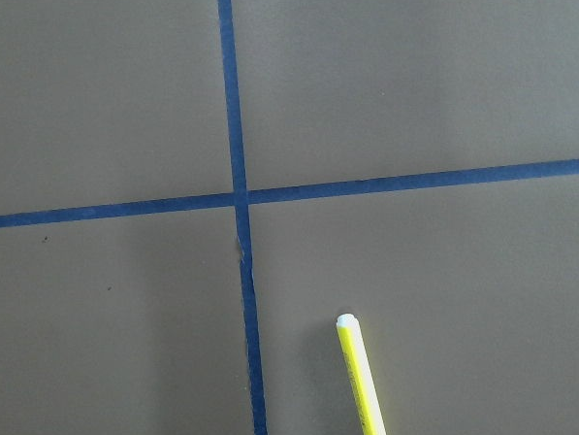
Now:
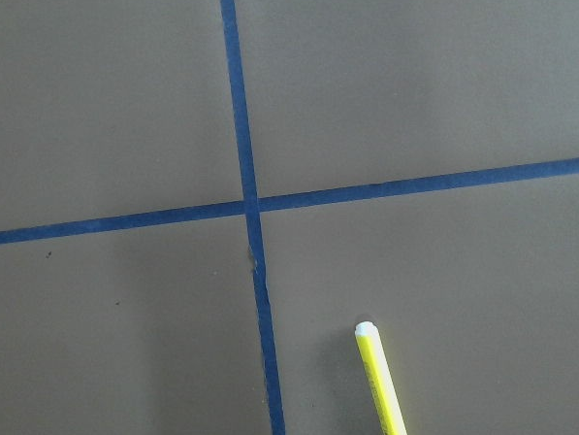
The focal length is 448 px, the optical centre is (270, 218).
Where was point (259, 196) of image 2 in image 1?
[248, 189]
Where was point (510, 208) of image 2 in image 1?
[491, 208]
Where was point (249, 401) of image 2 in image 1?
[232, 387]
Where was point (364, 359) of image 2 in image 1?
[344, 350]
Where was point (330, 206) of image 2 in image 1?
[316, 200]
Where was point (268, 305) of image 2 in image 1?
[253, 295]
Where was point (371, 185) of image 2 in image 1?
[357, 182]
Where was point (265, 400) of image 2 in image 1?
[247, 387]
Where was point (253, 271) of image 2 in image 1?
[240, 261]
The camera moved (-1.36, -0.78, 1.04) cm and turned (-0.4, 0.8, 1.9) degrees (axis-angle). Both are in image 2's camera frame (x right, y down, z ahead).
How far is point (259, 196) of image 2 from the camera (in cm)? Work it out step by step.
Match in image 1: (248, 189)
Lens distortion: small
Without the rotation = (248, 189) rotated by (0.4, -0.8, -1.9) degrees = (241, 187)
Shift in x = 241 - 259 = -18 px
Pixels from centre = 241 - 270 = -29 px
Depth = (focal length * move right - pixels from centre * move ahead) / shift = (448 * (-1.36) - (-29) * 1.04) / (-18) = (-609.28 - (-30.16)) / (-18) = -579.12 / (-18) = 32.2 cm
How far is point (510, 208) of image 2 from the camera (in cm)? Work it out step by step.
Match in image 1: (491, 208)
Lens distortion: small
Without the rotation = (491, 208) rotated by (0.4, -0.8, -1.9) degrees = (483, 198)
Shift in x = 483 - 510 = -27 px
Pixels from centre = 483 - 270 = 213 px
Depth = (focal length * move right - pixels from centre * move ahead) / shift = (448 * (-1.36) - 213 * 1.04) / (-27) = (-609.28 - 221.52) / (-27) = -830.8 / (-27) = 30.8 cm
